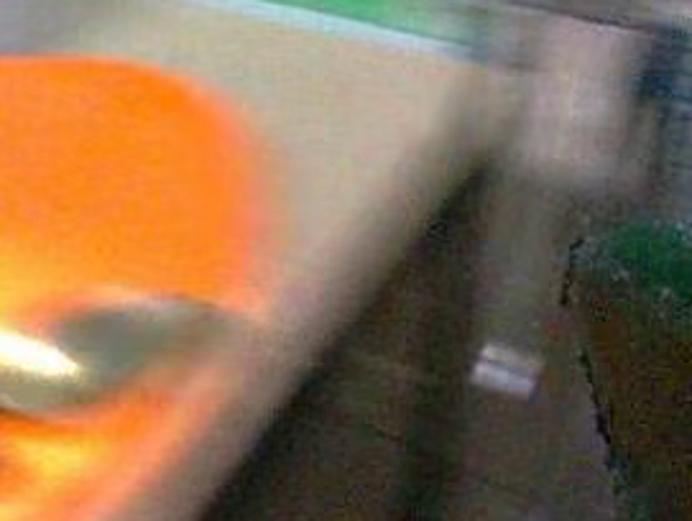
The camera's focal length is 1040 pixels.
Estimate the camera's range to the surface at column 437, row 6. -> The surface at column 437, row 6 sits about 0.403 metres away.
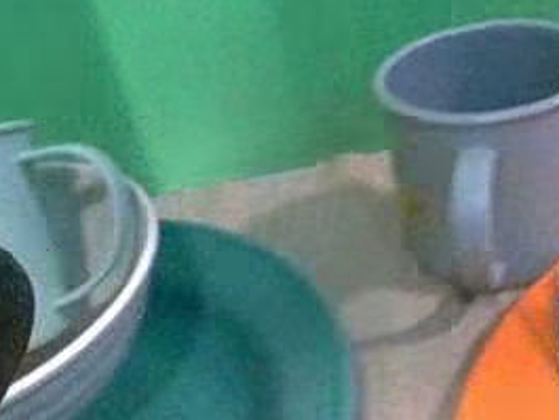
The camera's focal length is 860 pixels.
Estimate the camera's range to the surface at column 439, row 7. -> The surface at column 439, row 7 sits about 0.414 metres away.
